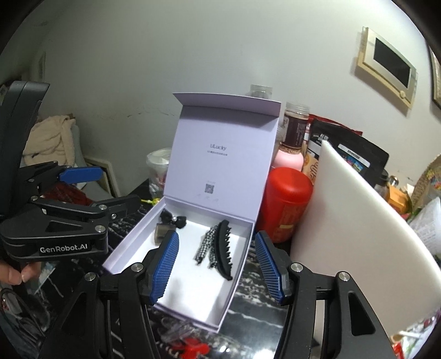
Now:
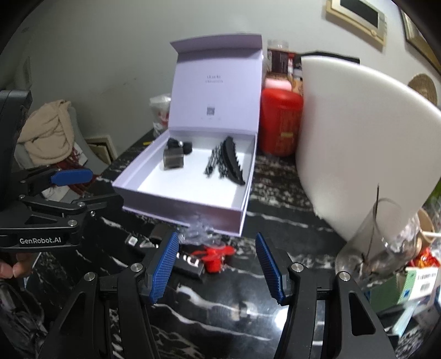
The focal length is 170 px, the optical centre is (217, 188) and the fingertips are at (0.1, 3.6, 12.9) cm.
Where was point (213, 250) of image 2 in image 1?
[190, 348]
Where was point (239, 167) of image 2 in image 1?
[229, 260]
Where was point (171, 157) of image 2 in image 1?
[163, 229]
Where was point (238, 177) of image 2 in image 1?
[226, 273]
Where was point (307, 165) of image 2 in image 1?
[301, 257]
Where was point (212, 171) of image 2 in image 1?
[201, 260]
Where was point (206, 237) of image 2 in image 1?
[186, 330]
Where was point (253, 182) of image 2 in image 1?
[241, 277]
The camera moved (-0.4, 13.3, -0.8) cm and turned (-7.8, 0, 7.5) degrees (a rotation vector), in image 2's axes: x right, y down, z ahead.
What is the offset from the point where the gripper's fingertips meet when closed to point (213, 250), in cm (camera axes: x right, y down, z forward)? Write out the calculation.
Match in image 1: (190, 348)
Lens distortion: too large to triangulate
Estimated depth ~ 19.8 cm
Right of the camera ~ -0.5 cm
Down from the camera ~ 7.6 cm
Offset = (right, down, depth) - fingertips = (-0.5, 7.6, 19.8) - (0.1, 3.6, 12.9) = (-0.6, 4.0, 6.9) cm
Between the fingers? no
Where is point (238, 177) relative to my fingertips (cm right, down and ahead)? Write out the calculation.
Match in image 1: (226, 273)
Lens distortion: too large to triangulate
Estimated depth ~ 31.2 cm
Right of the camera = (x - centre x) * depth / focal length = (238 - 217) * 31.2 / 170 = 3.9 cm
Down from the camera = (y - centre y) * depth / focal length = (177 - 188) * 31.2 / 170 = -2.0 cm
Offset = (right, down, depth) - fingertips = (3.9, -2.0, 31.2) - (0.1, 3.6, 12.9) = (3.8, -5.6, 18.3) cm
Between the fingers? no
